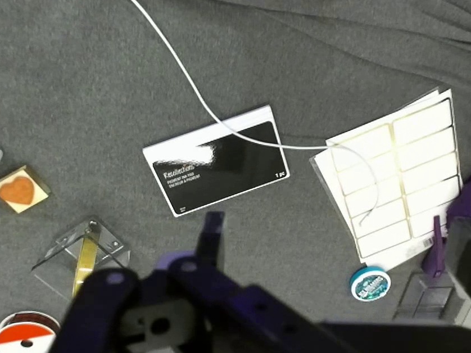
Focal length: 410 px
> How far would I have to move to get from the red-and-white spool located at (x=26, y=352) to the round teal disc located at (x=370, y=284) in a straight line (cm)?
62.9
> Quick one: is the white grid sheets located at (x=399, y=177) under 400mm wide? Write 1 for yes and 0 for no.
1
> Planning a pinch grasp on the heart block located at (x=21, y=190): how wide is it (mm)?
54
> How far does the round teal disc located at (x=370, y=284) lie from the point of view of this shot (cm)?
80.1
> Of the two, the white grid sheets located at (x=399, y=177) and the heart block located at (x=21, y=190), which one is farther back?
white grid sheets
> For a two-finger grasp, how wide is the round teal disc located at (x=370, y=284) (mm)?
84
